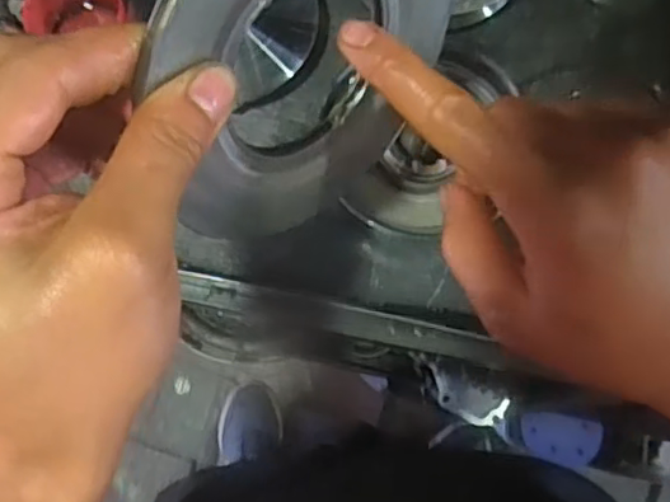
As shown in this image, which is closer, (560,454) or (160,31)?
(160,31)

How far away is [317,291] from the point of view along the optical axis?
0.518 m

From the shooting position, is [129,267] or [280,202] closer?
[129,267]

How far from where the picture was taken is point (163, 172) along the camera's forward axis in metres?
0.189

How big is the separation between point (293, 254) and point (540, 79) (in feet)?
0.703

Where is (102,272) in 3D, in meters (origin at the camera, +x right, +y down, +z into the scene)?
(-0.053, 0.005, 0.172)

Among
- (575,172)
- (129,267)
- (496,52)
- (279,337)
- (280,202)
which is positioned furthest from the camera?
(279,337)

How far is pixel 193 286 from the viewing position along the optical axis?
50.5 centimetres

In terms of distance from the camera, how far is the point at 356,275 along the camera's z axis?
1.694 feet

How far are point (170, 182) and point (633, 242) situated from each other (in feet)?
0.459

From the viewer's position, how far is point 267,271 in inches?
20.28

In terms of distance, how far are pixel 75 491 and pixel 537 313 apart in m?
0.150

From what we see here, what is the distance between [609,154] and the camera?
0.242m

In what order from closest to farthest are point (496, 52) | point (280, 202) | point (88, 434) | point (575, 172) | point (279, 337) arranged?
point (88, 434), point (575, 172), point (280, 202), point (496, 52), point (279, 337)

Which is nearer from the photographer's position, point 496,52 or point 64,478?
point 64,478

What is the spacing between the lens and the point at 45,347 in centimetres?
17.5

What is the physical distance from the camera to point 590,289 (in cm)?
24.4

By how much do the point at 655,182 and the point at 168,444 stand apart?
1.190 m

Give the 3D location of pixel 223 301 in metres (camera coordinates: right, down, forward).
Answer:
(-0.075, 0.034, 0.513)

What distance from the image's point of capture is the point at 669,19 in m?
0.555

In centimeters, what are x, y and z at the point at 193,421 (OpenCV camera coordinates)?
(-24.3, 29.2, 132.3)

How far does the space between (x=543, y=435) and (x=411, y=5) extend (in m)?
1.021

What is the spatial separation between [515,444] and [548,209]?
40.87 inches
